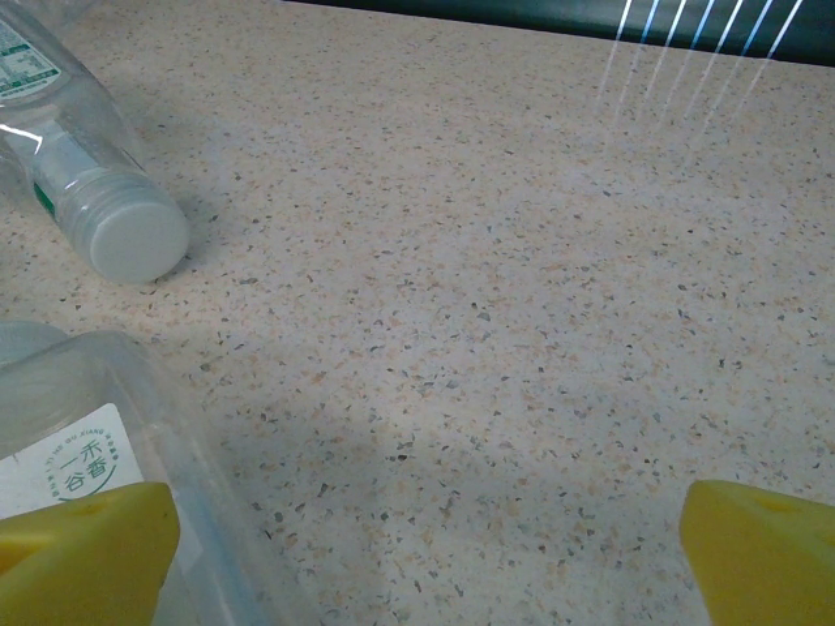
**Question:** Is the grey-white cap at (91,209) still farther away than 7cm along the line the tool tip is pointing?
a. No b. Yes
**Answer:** b

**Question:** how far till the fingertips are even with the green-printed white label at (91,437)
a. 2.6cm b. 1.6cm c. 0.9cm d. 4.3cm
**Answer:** a

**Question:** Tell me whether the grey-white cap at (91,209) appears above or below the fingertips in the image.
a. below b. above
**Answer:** b

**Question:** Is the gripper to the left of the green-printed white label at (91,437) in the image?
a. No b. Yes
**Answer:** a

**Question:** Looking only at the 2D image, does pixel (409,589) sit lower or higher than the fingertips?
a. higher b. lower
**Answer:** b

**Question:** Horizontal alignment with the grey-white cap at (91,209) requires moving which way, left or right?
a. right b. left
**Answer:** b

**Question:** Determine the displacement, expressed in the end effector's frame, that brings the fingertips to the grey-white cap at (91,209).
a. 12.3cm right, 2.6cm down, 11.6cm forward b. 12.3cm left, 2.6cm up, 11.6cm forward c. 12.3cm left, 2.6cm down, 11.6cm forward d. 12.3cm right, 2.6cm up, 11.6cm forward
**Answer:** b

